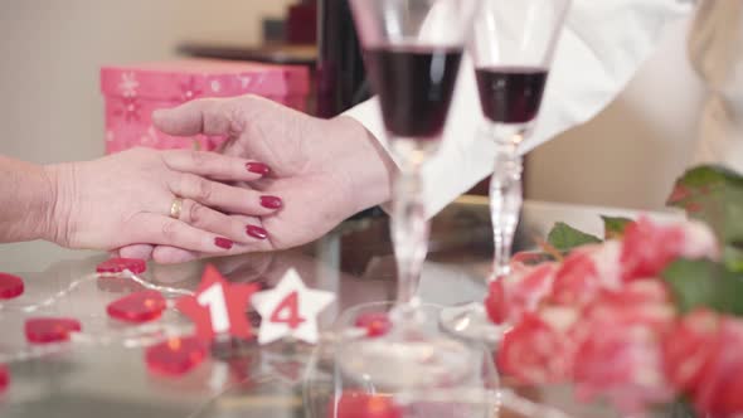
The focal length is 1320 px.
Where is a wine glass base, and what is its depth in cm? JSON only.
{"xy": [407, 361], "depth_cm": 68.6}
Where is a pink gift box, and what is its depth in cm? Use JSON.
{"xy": [187, 87], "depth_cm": 116.3}
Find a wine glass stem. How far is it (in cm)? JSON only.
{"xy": [409, 234], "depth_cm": 66.7}
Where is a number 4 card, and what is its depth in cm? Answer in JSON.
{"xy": [290, 310], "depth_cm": 73.7}
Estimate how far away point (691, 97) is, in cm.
143.8
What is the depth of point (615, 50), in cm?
98.3
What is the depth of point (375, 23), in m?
0.683
